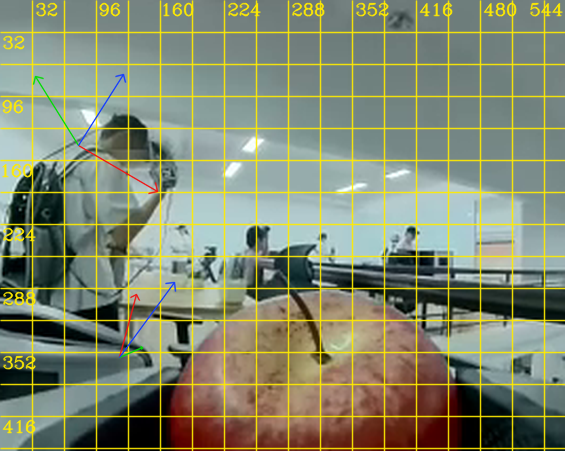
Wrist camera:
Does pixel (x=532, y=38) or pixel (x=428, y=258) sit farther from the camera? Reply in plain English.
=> Pixel (x=428, y=258), by depth.
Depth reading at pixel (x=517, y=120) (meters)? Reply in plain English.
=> Pixel (x=517, y=120) sits about 3.55m away.
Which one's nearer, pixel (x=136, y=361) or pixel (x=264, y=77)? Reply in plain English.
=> That would be pixel (x=136, y=361).
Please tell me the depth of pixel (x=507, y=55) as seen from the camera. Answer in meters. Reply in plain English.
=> Maybe 2.59m.
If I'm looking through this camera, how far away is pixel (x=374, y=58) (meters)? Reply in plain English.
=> Somewhere near 3.03m.
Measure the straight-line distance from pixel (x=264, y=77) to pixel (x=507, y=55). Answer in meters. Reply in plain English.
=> The distance is about 2.54m.
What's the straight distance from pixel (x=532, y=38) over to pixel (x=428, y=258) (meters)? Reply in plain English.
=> Best guess: 3.01m.
